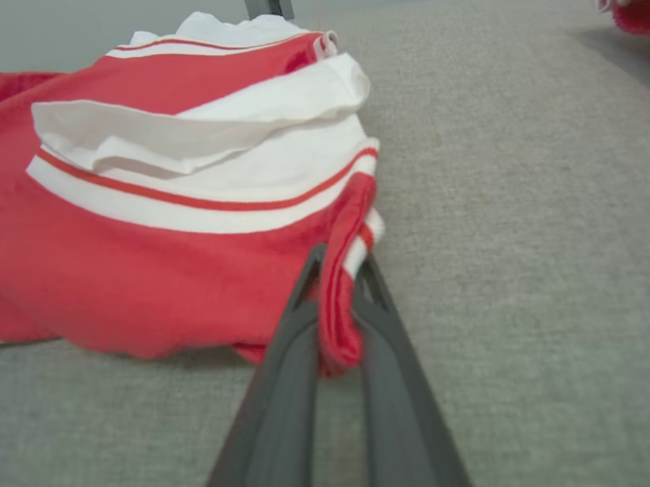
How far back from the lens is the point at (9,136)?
20.6 centimeters

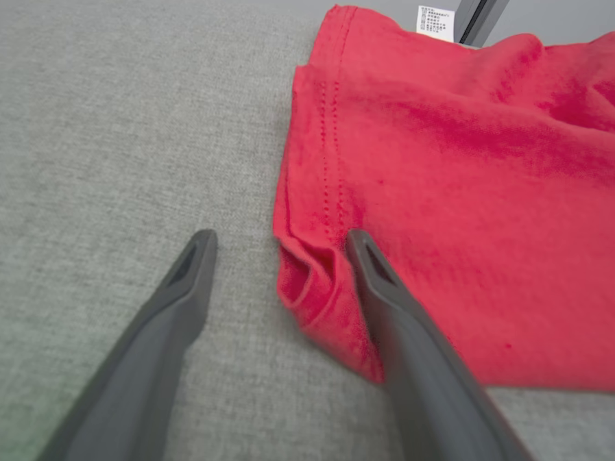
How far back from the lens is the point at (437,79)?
18.9 centimeters

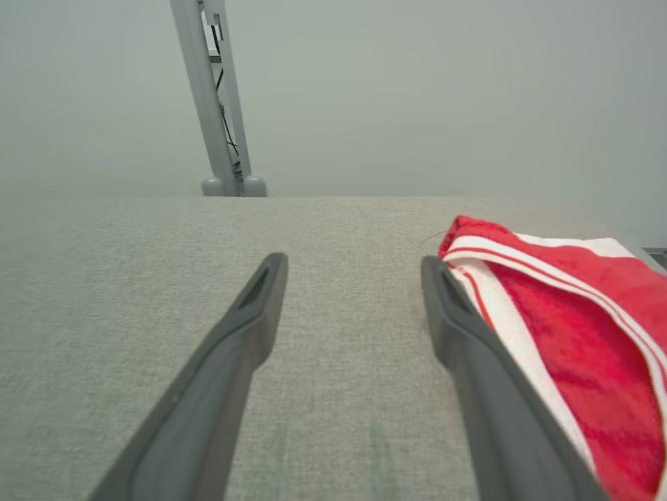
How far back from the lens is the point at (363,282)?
24.6 centimeters

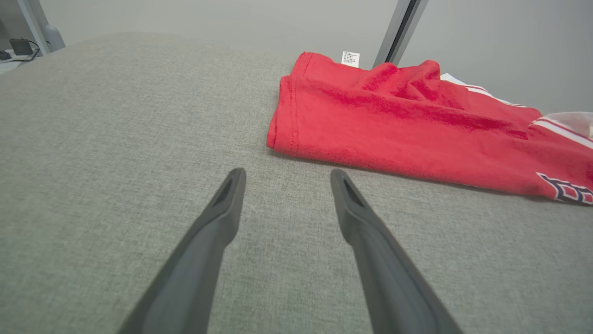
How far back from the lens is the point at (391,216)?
15.4 centimeters

